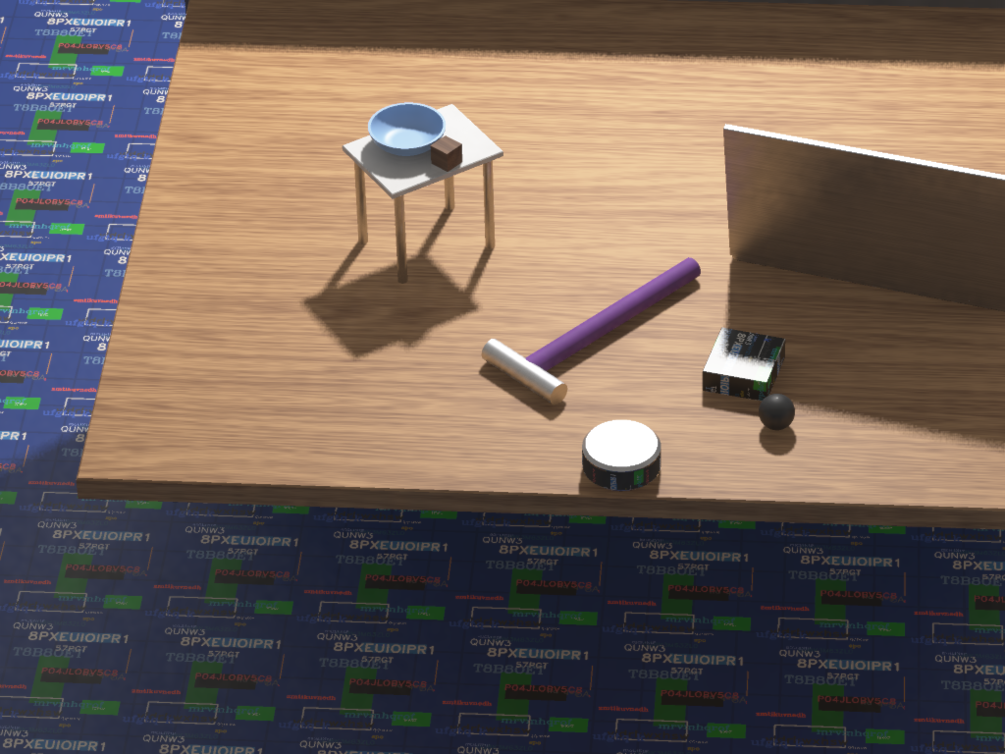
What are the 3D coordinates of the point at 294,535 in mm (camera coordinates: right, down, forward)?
(-266, 203, 5445)

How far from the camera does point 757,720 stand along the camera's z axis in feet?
16.939

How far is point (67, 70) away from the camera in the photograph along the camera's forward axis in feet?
20.536

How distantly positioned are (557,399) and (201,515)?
3.106 ft

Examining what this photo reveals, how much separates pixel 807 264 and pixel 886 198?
6.39 inches

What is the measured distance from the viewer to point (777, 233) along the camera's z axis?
479.7 centimetres

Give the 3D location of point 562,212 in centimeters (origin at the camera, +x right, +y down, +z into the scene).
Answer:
(7.0, -19.1, 493.4)

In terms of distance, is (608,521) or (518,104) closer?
(518,104)

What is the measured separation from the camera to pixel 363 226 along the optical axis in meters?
4.880

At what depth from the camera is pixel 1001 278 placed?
473.1cm

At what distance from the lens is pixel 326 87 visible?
5138mm

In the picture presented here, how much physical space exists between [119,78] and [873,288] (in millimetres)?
1769

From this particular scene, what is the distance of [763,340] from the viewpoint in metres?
4.698

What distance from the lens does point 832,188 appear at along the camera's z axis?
15.460ft

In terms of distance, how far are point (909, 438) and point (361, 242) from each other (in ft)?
2.315

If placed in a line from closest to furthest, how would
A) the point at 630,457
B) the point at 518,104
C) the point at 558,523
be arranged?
the point at 630,457, the point at 518,104, the point at 558,523

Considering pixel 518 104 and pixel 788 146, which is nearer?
pixel 788 146
